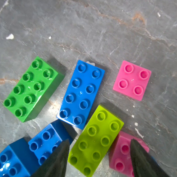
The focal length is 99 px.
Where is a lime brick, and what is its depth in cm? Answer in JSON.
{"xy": [94, 134], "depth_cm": 10.1}
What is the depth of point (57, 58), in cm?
13.0
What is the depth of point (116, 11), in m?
0.13
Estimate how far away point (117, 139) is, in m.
0.10
